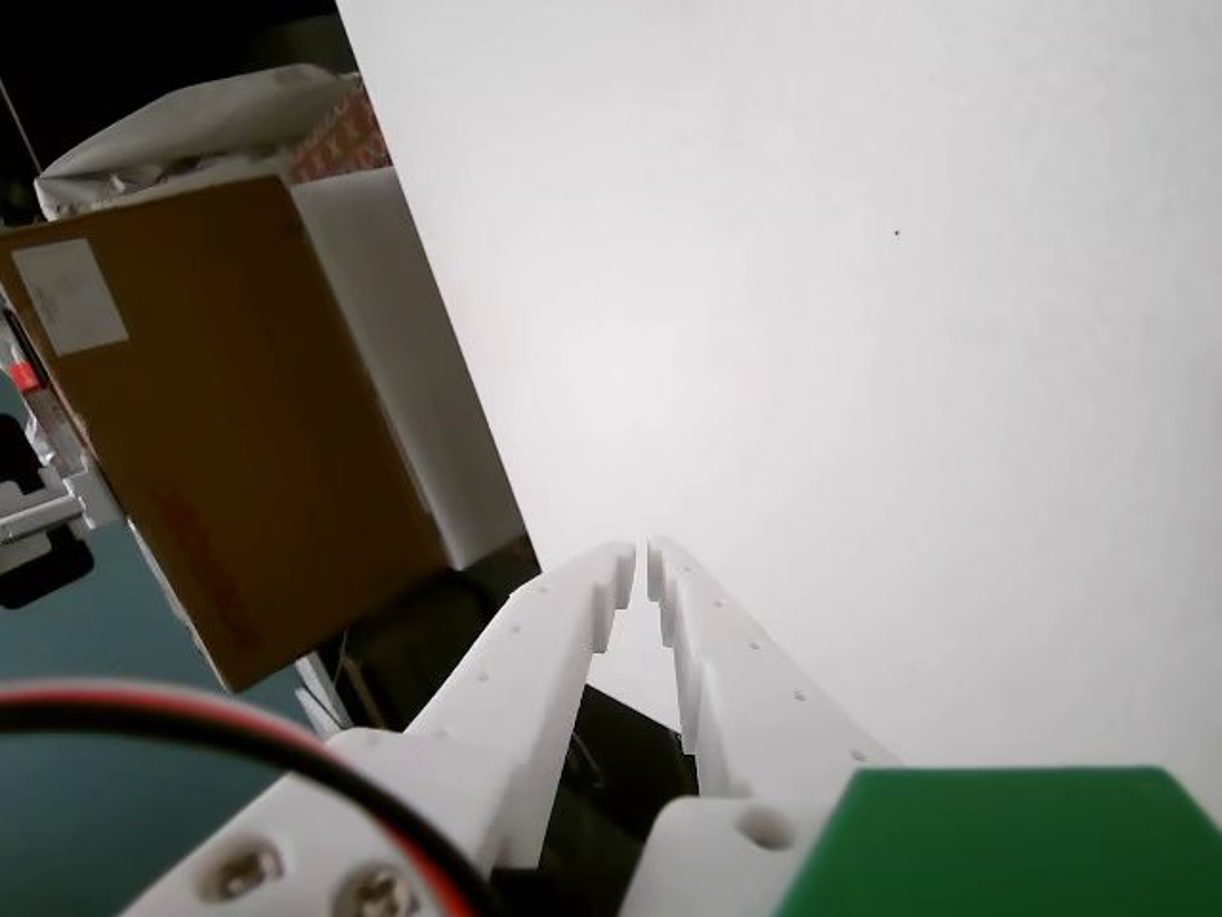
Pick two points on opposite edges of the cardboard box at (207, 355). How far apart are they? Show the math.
Real size ≈ 44.3 cm
Opposite edges: (127, 207), (352, 620)
Size in pixels = √((352 - 127)² + (620 - 207)²) = 470 px
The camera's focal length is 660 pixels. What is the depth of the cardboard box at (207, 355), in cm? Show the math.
Depth = focal length × real size / size in pixels = 660 × 44.3 / 470 = 62.2 cm
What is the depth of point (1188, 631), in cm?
18.8
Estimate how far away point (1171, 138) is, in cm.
14.5
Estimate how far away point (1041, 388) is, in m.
0.189
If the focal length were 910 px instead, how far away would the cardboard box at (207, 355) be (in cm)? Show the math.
Depth = focal length × real size / size in pixels = 910 × 44.3 / 470 = 85.8 cm
